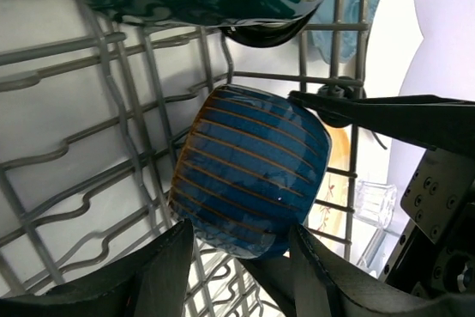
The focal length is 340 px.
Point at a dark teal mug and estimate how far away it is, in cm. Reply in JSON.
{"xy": [234, 6], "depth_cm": 10.9}
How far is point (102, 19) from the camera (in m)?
0.149
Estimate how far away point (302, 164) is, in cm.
15.1
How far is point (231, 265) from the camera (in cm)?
29.5
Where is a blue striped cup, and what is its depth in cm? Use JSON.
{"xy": [251, 166], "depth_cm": 14.6}
